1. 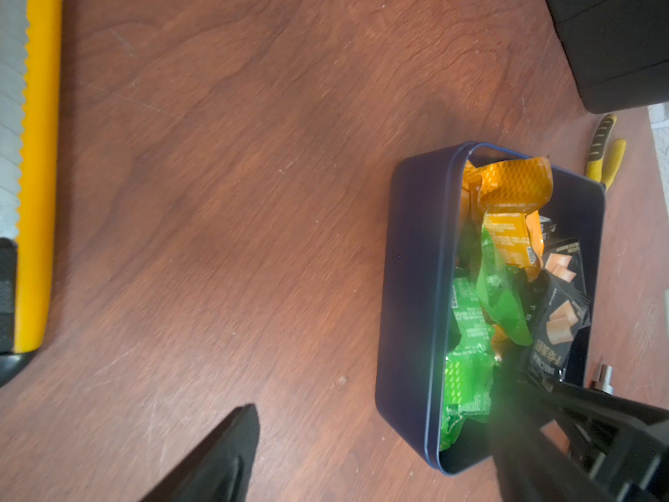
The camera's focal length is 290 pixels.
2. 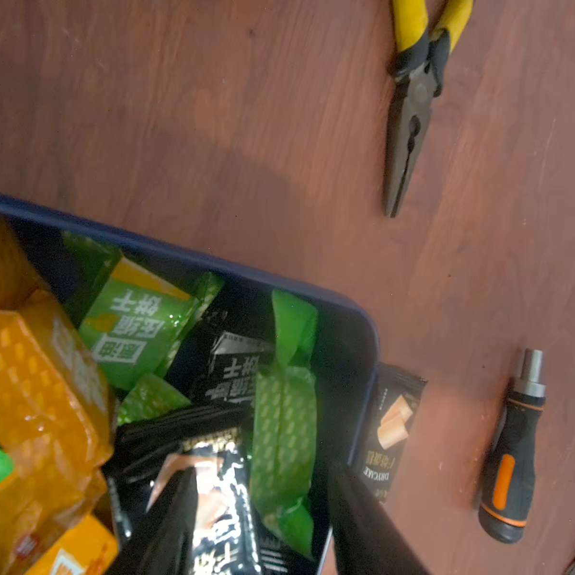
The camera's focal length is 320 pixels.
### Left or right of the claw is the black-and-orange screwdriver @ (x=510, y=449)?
Right

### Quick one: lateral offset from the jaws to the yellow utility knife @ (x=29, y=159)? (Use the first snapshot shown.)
Left 12.3 centimetres

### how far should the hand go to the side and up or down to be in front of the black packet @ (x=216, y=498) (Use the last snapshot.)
Left 1.8 centimetres and down 2.5 centimetres

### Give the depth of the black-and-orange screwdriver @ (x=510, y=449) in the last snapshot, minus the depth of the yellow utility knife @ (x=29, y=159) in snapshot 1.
16.9 centimetres

